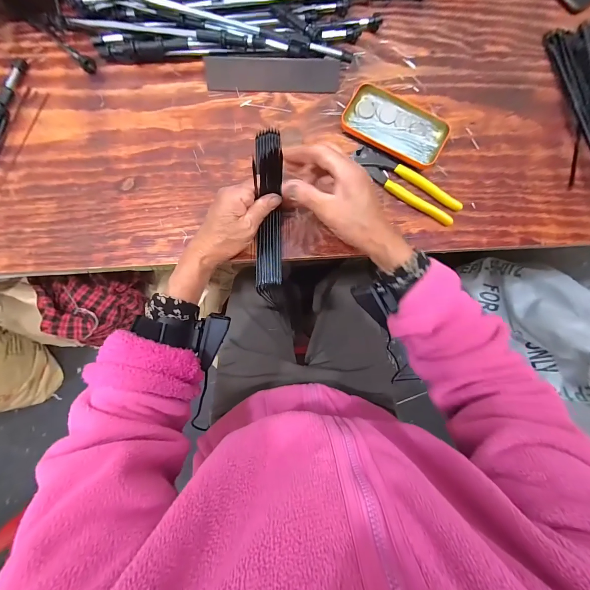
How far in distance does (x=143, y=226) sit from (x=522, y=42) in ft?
2.123

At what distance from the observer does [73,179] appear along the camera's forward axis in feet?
1.334

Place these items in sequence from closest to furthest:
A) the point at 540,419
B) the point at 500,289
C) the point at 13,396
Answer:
the point at 540,419, the point at 500,289, the point at 13,396

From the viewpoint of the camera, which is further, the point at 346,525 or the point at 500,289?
the point at 500,289

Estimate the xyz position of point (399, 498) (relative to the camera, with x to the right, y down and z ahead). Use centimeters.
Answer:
(7.4, 14.4, 20.1)

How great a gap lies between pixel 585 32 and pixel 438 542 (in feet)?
2.376

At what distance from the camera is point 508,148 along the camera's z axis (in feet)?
1.401

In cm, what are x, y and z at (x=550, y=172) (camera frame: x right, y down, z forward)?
(37.6, -18.0, 41.9)

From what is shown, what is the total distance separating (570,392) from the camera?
0.762 meters

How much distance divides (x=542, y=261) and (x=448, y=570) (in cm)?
102.1

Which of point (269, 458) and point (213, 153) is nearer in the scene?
point (269, 458)

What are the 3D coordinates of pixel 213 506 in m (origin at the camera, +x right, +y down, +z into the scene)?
(-0.060, 0.158, 0.212)

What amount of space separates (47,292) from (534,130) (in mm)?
872

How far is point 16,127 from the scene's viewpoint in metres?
0.415

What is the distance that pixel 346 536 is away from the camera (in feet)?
0.590

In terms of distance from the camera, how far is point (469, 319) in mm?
302

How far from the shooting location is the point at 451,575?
6.27 inches

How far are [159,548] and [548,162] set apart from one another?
627 millimetres

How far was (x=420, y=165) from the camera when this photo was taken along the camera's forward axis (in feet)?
1.319

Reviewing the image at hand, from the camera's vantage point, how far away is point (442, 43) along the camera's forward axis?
44.3 centimetres

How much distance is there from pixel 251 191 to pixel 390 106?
25.6cm

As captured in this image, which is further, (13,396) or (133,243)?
(13,396)

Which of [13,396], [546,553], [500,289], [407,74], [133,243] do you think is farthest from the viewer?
[13,396]
